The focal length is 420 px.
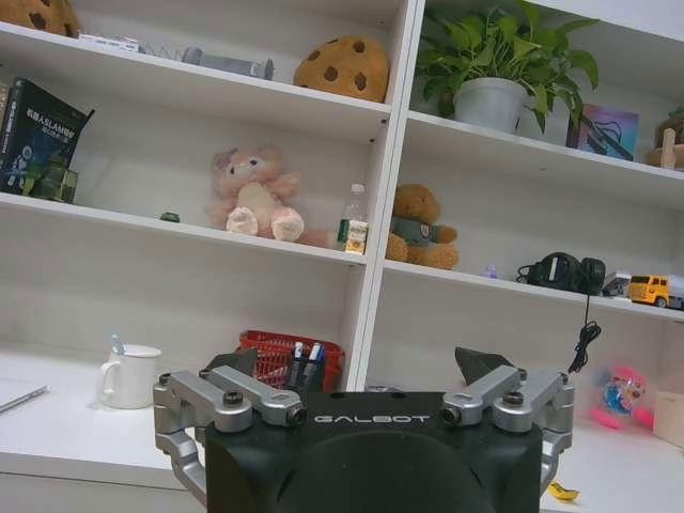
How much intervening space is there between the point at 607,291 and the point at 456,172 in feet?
1.697

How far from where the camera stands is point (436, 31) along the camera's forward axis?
3.599 ft

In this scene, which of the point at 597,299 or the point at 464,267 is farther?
the point at 464,267

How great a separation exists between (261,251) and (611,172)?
93.5 centimetres

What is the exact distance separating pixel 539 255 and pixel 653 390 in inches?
22.00

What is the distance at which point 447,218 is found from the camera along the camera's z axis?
1200 millimetres

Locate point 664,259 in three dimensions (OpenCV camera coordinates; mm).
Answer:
(1025, -3, 1289)

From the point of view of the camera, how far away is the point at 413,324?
1.178 m

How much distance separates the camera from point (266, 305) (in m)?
1.126

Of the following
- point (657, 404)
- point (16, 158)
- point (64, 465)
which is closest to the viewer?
point (64, 465)

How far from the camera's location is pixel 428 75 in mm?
1092

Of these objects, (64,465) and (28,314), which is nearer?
(64,465)

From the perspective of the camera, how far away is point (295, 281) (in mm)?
1138

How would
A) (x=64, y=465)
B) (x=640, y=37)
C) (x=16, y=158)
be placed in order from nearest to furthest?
(x=64, y=465), (x=16, y=158), (x=640, y=37)

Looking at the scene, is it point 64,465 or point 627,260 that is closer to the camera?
point 64,465

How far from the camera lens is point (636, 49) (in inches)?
41.30

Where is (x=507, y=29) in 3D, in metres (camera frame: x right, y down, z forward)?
(0.384, -0.520, 0.929)

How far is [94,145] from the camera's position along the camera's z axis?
3.538 ft

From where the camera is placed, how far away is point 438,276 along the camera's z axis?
3.101ft

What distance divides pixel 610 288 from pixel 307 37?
3.490ft

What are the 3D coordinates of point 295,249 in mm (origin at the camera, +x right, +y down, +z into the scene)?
(-88, -23, 903)

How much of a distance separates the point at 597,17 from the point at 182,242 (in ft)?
3.763

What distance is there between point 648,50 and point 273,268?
111.4cm
